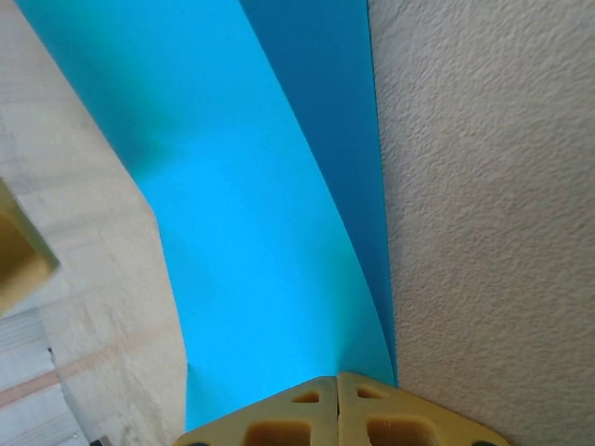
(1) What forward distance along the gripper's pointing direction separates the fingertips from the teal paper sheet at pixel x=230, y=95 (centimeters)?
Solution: 1.1
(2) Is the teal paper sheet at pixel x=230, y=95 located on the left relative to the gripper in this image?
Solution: Yes
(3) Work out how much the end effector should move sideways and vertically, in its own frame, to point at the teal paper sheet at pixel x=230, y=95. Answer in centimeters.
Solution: 2.1 left, 6.2 up
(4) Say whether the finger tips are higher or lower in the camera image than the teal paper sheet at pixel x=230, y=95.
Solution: Lower
